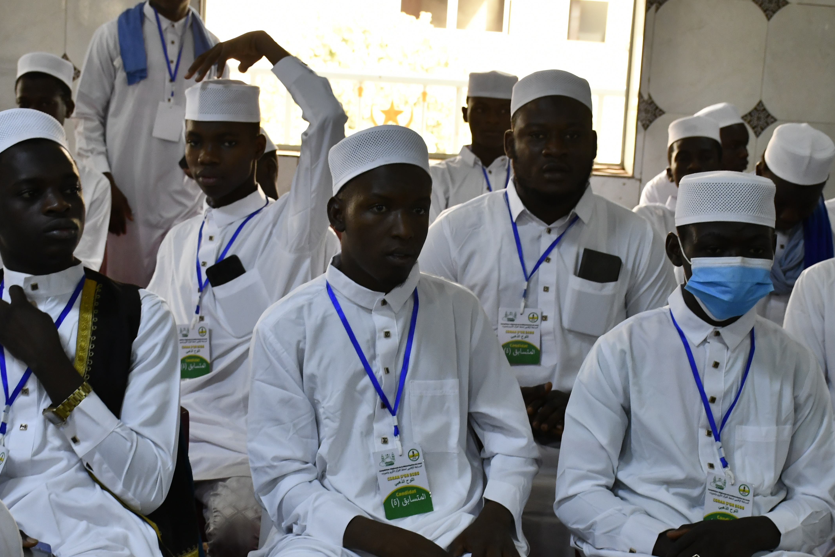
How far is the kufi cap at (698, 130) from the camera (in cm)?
498.0
